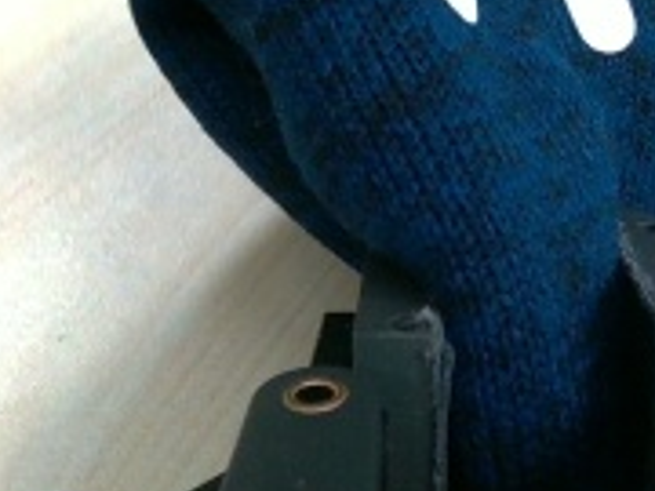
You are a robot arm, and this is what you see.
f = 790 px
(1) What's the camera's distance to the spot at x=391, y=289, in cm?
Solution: 8.6
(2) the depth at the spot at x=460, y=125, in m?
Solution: 0.081
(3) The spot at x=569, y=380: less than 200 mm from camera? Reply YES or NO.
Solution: YES
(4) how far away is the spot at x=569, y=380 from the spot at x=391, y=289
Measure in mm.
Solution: 22
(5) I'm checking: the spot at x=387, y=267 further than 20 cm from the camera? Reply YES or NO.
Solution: NO
